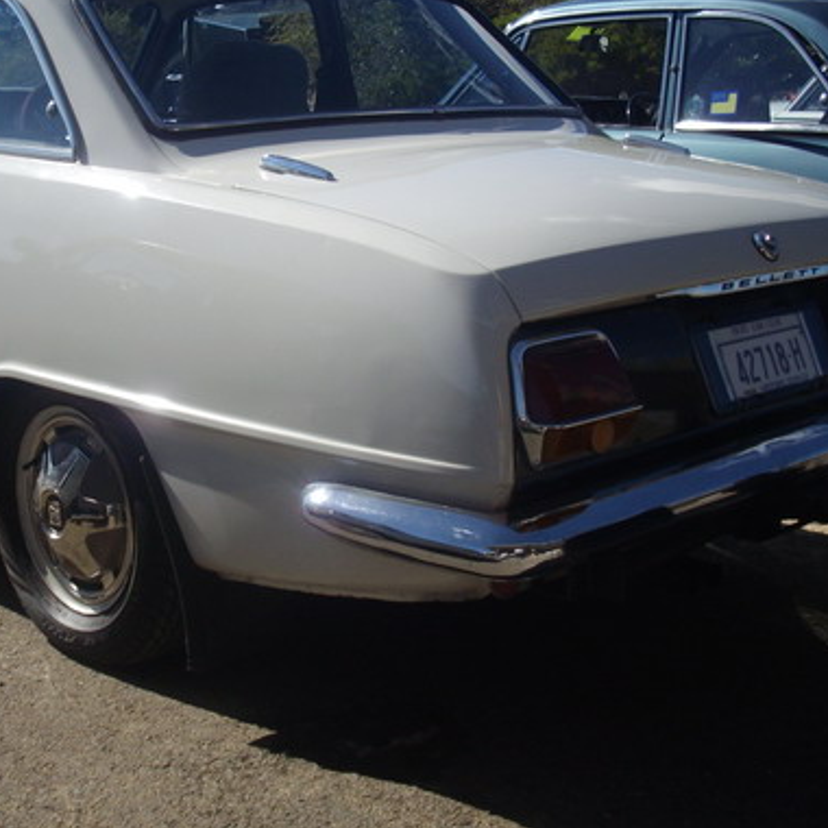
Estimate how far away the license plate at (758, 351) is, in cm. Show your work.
Endpoints: (716, 367), (813, 341)
Real size ≈ 15.7 cm
Apparent size = sqrt((813 - 716)^2 + (367 - 341)^2) = 100 px
Focal length ≈ 1520 px
Depth = focal length * real size / apparent size = 1520 * 15.7 / 100 = 238.6 cm
